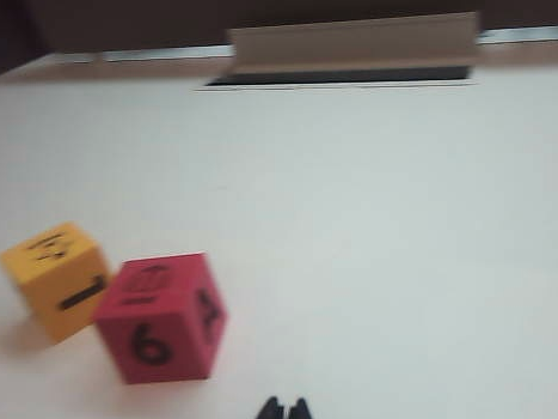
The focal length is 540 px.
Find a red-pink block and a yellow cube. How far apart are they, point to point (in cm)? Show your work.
Red-pink block: at (160, 313), depth ≈ 27.8 cm
Yellow cube: at (60, 271), depth ≈ 33.5 cm
Difference across the image ≈ 8.2 cm
Depth difference = 33.5 - 27.8 = 5.7 cm
Total distance = √(difference across the image² + depth difference²) = √(8.2² + 5.7²) = 10.0 cm
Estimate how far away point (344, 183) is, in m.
0.472
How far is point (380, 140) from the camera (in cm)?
53.6
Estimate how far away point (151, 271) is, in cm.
31.1
